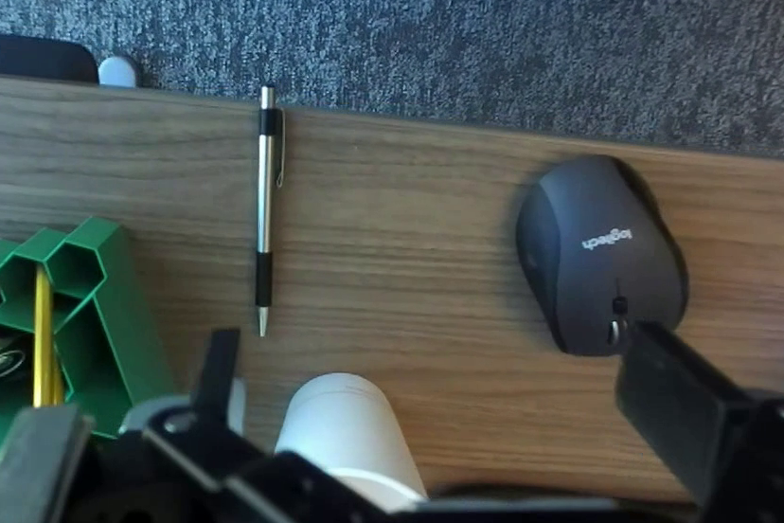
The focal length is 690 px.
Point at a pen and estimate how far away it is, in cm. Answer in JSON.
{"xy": [265, 204], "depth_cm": 33.8}
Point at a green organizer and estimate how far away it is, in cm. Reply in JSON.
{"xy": [134, 344], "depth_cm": 33.2}
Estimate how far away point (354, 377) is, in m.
0.370
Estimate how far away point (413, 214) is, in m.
0.343
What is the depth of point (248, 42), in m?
1.008
